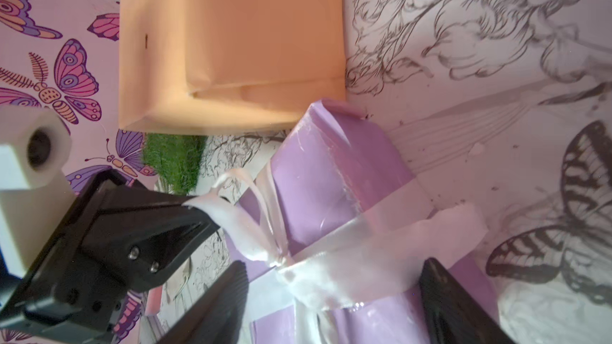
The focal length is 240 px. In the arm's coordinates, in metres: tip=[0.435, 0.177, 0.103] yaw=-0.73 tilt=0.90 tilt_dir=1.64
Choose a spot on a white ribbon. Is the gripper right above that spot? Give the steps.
White ribbon: at (344, 283)
Going straight down, the gripper lands at: (345, 269)
Offset right in the picture ≈ 0.000 m
Offset up in the picture ≈ -0.006 m
Picture right, in the arm's axes = (cos(yaw), sin(yaw)) = (cos(-0.73), sin(-0.73)) = (0.745, -0.667)
Picture up, in the arm's axes = (-sin(yaw), cos(yaw)) = (0.667, 0.745)
Move = offset right × picture right + offset up × picture up = 0.000 × (0.745, -0.667) + (-0.006) × (0.667, 0.745) = (-0.004, -0.004) m
Goal = tip + move = (0.435, 0.177) + (-0.004, -0.004) = (0.431, 0.173) m
Distance to move = √((-0.004)² + (-0.004)²) = 0.006 m
Lined up (within 0.02 m)? 0.006 < 0.02, so yes
